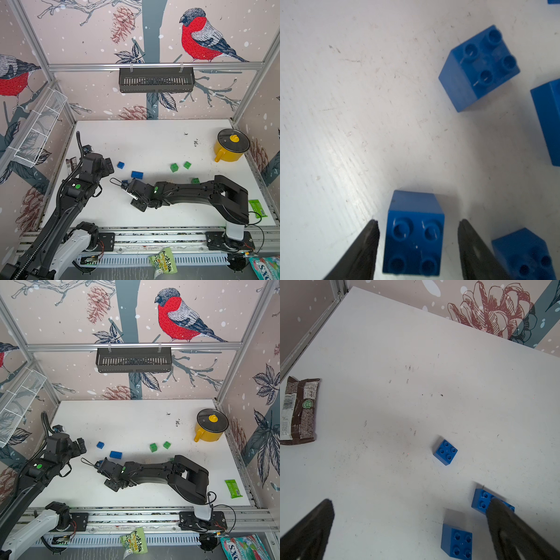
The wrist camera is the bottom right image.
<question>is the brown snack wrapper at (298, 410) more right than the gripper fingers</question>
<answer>No.</answer>
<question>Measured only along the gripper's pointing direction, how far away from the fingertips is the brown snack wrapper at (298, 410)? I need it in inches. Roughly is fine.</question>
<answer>8</answer>
